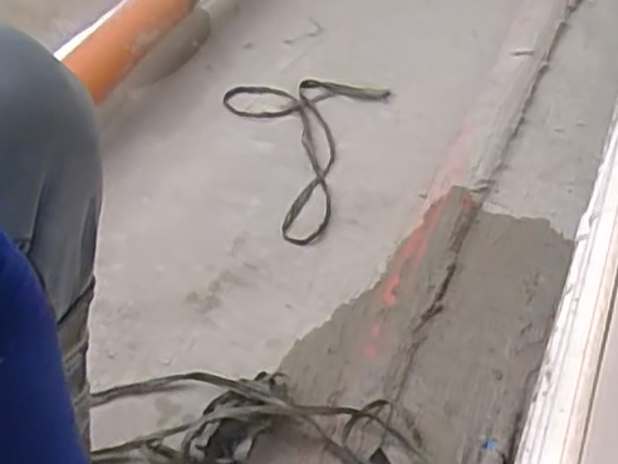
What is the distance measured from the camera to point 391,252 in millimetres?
1049

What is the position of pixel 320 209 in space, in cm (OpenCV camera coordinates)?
(1.7, -3.3, 113.4)

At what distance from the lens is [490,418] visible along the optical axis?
2.801 ft

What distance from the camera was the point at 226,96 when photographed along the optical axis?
1314mm

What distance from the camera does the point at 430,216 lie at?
1.085 metres

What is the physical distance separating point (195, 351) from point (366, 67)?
0.673 metres

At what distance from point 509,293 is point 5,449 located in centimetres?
74.8

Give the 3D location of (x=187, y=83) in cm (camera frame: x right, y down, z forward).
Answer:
(-20.6, -25.3, 134.4)

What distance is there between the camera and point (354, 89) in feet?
4.375

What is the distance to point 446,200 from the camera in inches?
43.57

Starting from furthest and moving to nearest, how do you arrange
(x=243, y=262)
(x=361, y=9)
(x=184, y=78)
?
(x=361, y=9) → (x=184, y=78) → (x=243, y=262)

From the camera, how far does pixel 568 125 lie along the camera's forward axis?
1.287 metres

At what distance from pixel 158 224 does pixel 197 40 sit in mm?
476

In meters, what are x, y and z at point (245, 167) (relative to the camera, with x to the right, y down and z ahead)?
(-0.095, -0.096, 1.186)

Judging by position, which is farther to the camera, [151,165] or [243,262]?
[151,165]

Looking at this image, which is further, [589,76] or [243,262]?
[589,76]

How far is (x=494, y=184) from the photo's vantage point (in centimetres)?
115.4

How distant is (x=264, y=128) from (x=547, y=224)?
18.10 inches

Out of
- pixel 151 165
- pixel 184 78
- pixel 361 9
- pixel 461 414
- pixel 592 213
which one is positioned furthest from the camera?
pixel 361 9

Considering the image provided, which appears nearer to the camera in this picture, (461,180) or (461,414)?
(461,414)

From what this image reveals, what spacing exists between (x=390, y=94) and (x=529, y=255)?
40.7cm

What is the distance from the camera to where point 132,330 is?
954mm

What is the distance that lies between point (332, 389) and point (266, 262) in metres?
0.223
